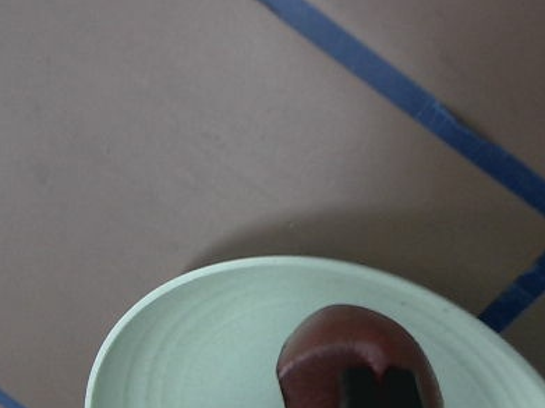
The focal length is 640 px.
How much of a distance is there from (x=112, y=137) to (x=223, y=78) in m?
0.053

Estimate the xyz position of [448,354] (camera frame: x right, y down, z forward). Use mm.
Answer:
(63, 54, 231)

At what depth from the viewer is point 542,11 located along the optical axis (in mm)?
180

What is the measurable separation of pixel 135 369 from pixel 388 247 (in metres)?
0.119

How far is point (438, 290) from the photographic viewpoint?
0.742 ft

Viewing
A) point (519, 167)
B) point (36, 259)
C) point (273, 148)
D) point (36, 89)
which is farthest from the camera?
point (36, 259)

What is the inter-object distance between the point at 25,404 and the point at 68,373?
0.036 m

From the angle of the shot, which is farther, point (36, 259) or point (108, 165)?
point (36, 259)

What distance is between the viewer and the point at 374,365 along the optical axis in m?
0.164

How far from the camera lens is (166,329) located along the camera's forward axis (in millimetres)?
263

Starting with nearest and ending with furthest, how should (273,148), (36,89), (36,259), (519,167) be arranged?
(519,167)
(273,148)
(36,89)
(36,259)

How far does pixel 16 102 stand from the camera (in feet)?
0.838

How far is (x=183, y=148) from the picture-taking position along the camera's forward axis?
0.239m

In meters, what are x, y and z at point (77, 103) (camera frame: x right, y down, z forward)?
(-0.072, -0.038, 0.246)

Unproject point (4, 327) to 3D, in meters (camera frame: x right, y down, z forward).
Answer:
(-0.121, 0.056, 0.307)

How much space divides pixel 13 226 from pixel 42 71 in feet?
0.236

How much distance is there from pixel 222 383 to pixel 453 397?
0.094 meters

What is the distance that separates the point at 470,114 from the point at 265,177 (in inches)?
2.97

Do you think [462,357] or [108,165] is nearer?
[462,357]

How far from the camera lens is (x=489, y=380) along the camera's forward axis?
22.8cm

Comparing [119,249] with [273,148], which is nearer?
[273,148]

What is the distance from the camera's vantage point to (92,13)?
0.753 ft

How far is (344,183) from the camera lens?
222 millimetres
